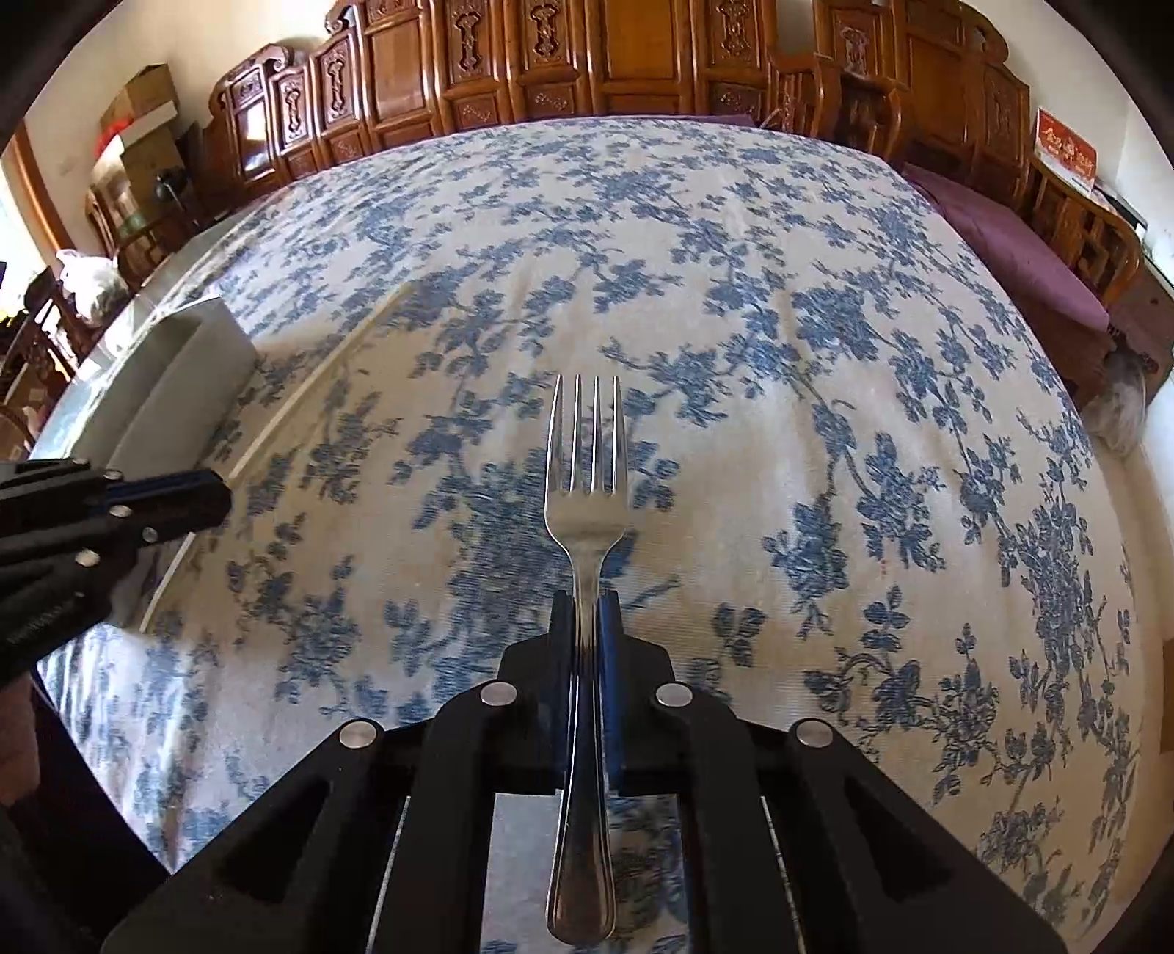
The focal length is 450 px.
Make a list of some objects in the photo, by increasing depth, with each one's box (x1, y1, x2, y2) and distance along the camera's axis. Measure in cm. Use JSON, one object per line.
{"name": "blue floral tablecloth", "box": [44, 119, 1142, 938], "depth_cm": 14.4}
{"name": "white chopstick", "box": [139, 282, 415, 634], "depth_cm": 19.2}

